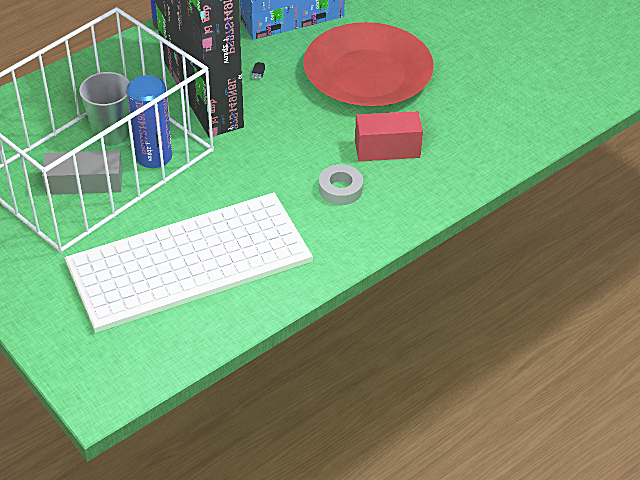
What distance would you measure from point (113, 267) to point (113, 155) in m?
0.190

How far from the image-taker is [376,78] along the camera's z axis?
74.99 inches

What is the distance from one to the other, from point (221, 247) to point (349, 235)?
17.6 centimetres

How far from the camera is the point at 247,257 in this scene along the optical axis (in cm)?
163.6

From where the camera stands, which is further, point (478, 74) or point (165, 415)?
point (165, 415)

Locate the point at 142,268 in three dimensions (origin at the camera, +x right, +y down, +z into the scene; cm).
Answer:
(-23.2, 3.7, 162.1)

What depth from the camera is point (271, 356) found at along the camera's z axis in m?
2.332

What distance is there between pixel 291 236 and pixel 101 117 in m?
0.330

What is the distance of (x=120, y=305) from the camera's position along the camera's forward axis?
5.175ft

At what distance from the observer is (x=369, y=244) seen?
167.8 centimetres

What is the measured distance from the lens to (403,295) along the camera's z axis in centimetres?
243.7

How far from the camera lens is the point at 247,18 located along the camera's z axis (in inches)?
77.29

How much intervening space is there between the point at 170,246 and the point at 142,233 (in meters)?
0.048

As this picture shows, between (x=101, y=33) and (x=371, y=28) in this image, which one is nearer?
(x=371, y=28)

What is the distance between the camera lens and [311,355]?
2.335 meters

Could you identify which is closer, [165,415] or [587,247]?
[165,415]

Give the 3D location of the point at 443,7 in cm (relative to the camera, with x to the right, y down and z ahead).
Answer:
(20.2, -38.1, 203.5)
